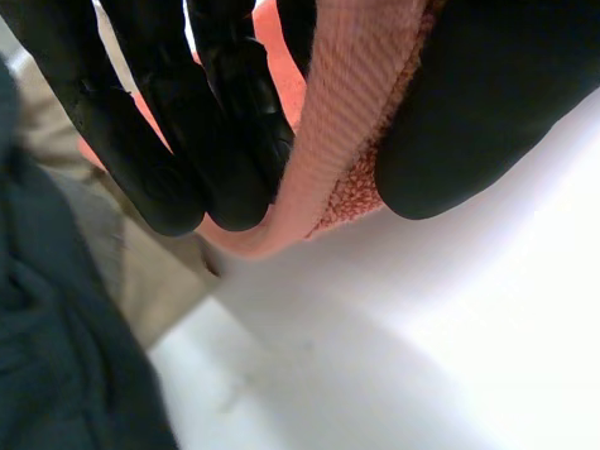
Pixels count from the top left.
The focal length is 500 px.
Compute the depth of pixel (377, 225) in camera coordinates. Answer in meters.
0.294 m.
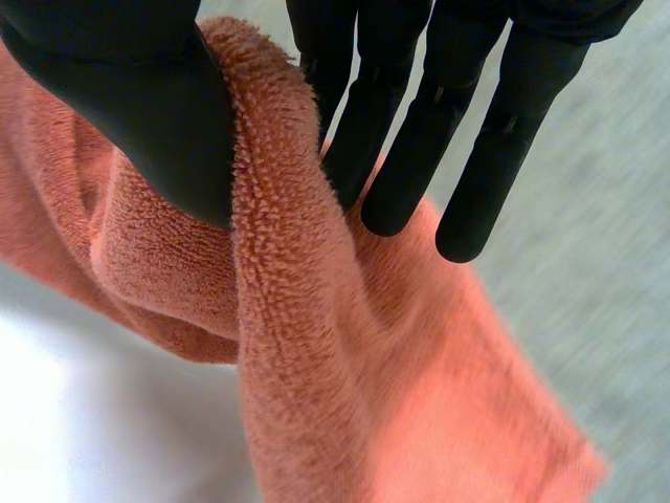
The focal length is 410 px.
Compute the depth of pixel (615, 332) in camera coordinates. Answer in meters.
0.499 m.
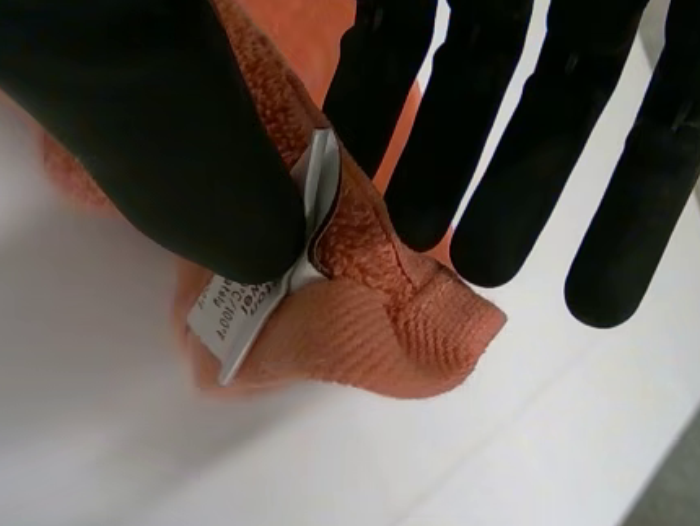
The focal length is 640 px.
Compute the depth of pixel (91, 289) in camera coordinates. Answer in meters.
0.255 m.
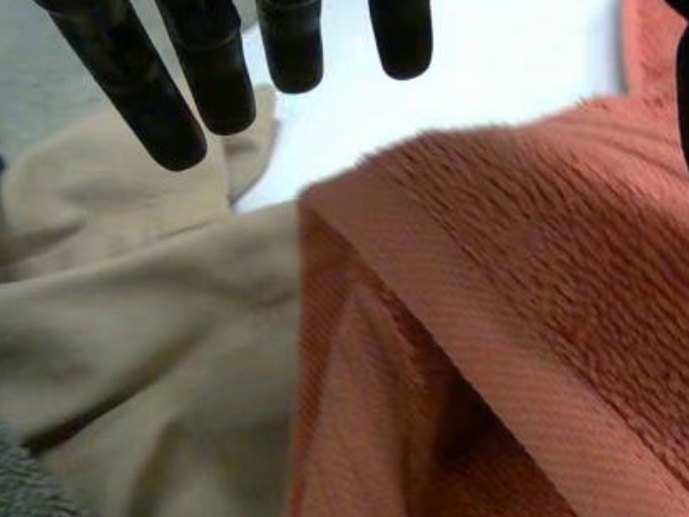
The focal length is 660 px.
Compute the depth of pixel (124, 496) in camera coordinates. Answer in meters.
0.189 m.
